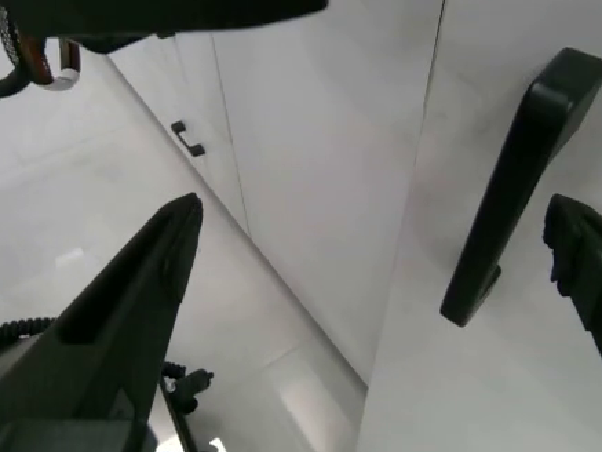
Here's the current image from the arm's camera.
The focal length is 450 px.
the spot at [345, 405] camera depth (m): 0.69
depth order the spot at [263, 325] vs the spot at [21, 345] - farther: spot at [263, 325]
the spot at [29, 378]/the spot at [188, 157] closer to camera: spot at [29, 378]
